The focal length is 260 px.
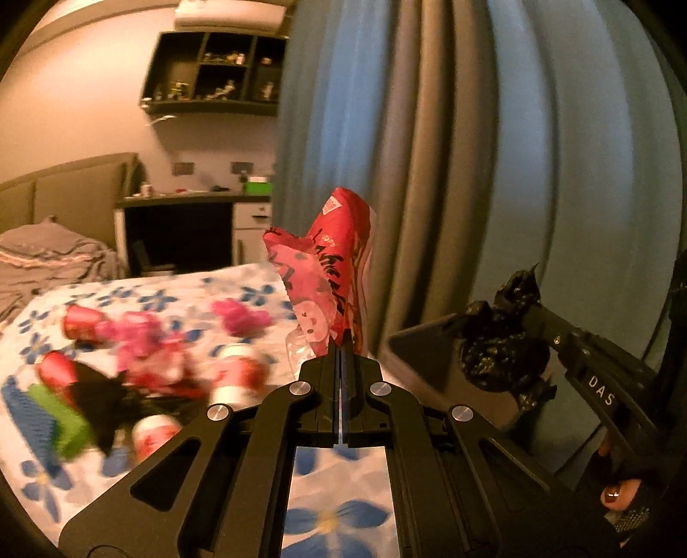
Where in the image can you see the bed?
(326, 520)

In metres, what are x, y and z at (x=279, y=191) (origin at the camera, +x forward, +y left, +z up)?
(1.287, 0.315, 0.424)

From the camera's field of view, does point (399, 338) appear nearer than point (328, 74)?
Yes

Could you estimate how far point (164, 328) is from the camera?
388mm

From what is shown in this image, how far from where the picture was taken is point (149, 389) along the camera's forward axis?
0.199 m

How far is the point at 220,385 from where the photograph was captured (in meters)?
0.237

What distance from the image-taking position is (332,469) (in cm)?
21.0

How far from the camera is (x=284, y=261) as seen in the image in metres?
0.138

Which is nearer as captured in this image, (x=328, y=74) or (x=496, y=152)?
(x=496, y=152)

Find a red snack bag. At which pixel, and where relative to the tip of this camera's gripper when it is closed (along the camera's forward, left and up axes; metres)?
[339,266], offset (0.003, 0.000, 0.038)

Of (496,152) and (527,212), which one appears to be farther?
(496,152)

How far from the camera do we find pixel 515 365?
0.151 metres

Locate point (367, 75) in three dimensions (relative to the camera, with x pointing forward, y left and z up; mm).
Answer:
(540, -72, 517)

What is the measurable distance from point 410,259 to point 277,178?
104.9cm

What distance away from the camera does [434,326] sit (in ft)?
1.493

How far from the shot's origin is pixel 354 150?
62.6 cm

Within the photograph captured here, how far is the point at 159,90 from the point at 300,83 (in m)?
1.131

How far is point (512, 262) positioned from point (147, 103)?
195.3cm

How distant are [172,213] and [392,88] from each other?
1445mm
